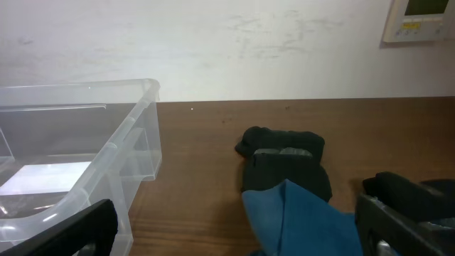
1. Along the direction of approach, how far does the blue cloth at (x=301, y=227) lie ahead of the tips? Answer in a sentence.
Projected onto the approach axis, the distance from the fingertips to the blue cloth comes to 74 mm.
2. Work out how far left or right the container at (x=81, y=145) is from the claw. Answer in a sentence.
The horizontal offset in the image from the tool tip to the container is 276 mm to the left.
3. What forward advance puts the fingertips level with the container? Answer in a sentence.
Only counting the approach direction, the container is forward of the fingertip plane by 307 mm.
4. Tell me the horizontal and vertical moves to align the end effector with the blue cloth. Answer in a sentence.
For a straight-on approach to the blue cloth, shift the end effector 65 mm to the right and 91 mm down.
5. What left-right shift would put the TCP in line with the black garment at (x=261, y=138)? Answer in a sentence.
Measured sideways from the fingers, the position of the black garment at (x=261, y=138) is 61 mm to the right.
6. gripper pushed 400 mm where it points... still short of the black garment at (x=261, y=138)?
No.
